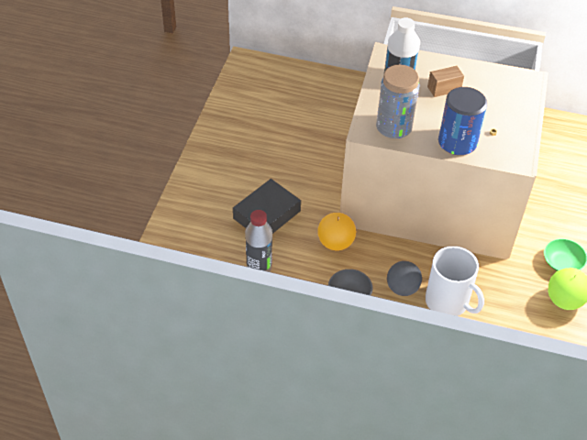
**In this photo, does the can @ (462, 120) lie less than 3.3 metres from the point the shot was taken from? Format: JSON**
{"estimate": true}

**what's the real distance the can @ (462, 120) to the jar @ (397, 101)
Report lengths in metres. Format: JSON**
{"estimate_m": 0.12}

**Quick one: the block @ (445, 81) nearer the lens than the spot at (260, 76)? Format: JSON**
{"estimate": true}

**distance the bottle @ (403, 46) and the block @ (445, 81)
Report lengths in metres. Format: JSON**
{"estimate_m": 0.11}

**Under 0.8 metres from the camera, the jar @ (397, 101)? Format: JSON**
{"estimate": false}

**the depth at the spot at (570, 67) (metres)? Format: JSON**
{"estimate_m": 2.10}

